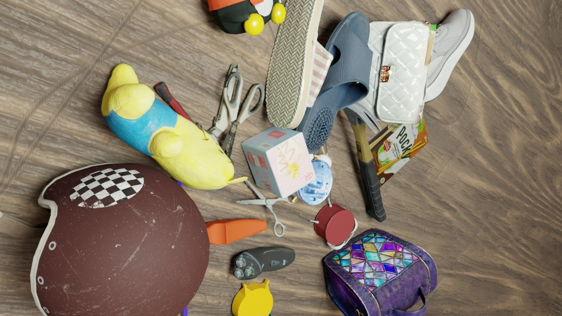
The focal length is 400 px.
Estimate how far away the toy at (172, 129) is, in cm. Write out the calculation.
Opposite edges: (112, 69), (242, 181)
Physical size across the line of sight: about 24.0 cm
Size in the image = sqrt((242 - 112)^2 + (181 - 69)^2) = 172 px
Distance = focal length * physical size / size in the image = 400 * 24.0 / 172 = 55.8 cm
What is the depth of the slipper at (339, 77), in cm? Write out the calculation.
Opposite edges: (363, 14), (314, 153)
Physical size across the line of sight: about 26.1 cm
Size in the image = sqrt((363 - 314)^2 + (153 - 14)^2) = 147 px
Distance = focal length * physical size / size in the image = 400 * 26.1 / 147 = 71.0 cm
